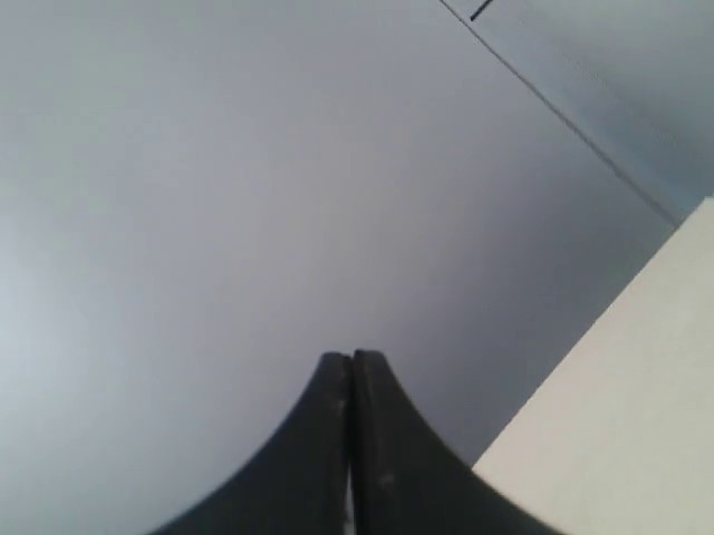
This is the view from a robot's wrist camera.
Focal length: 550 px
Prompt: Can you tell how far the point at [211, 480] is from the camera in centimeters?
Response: 94.8 cm

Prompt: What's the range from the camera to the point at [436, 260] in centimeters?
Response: 99.7 cm

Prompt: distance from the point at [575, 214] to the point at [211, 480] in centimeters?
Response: 80.5 cm

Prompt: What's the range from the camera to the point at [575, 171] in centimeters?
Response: 103.3 cm

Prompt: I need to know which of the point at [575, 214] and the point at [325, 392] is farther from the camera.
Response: the point at [575, 214]

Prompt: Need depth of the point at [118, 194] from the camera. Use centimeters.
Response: 94.2 cm

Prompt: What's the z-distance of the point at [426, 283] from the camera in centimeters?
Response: 99.4 cm

